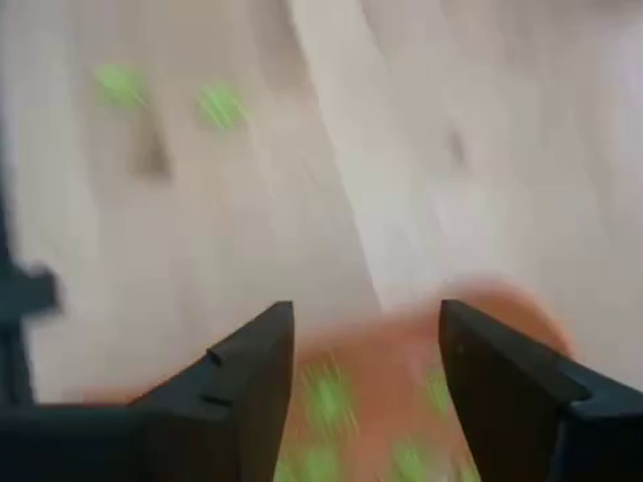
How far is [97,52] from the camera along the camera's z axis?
11.31 inches

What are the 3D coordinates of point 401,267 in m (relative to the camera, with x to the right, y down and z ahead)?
(0.047, 0.015, 0.258)

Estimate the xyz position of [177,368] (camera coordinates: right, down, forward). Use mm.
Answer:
(-82, 73, 248)

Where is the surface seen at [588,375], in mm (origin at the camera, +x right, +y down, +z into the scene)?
(41, 21, 67)

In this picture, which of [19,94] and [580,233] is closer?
[580,233]

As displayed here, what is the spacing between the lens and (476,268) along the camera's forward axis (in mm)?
257

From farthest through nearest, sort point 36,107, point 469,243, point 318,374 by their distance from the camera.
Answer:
point 36,107 → point 469,243 → point 318,374

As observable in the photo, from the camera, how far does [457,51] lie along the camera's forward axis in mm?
284

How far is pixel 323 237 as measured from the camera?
0.859 feet

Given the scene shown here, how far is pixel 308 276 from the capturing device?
257 millimetres

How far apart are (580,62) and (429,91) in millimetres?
102

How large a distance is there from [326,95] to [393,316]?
14.4cm

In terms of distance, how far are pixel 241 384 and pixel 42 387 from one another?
9.61 inches

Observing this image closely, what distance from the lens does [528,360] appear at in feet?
0.235

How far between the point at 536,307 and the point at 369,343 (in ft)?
0.328

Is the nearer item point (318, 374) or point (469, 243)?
point (318, 374)

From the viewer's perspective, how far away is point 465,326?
89mm

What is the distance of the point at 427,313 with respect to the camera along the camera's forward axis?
0.824ft

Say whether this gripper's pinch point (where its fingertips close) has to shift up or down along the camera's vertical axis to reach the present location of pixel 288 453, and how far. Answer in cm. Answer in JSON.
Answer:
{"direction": "down", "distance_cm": 9.3}

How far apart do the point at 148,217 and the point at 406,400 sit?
18.5 centimetres

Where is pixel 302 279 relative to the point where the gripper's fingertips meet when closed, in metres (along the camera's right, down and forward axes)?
(-0.021, 0.003, 0.148)

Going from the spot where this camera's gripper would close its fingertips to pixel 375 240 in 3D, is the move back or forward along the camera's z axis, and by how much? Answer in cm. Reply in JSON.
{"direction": "forward", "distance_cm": 15.2}

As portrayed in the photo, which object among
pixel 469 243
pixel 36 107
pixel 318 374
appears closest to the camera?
pixel 318 374

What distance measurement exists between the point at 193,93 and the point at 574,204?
0.247m

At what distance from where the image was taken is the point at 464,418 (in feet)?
0.298

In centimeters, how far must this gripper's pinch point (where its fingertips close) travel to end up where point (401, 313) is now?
15.0

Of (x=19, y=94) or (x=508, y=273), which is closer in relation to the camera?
(x=508, y=273)
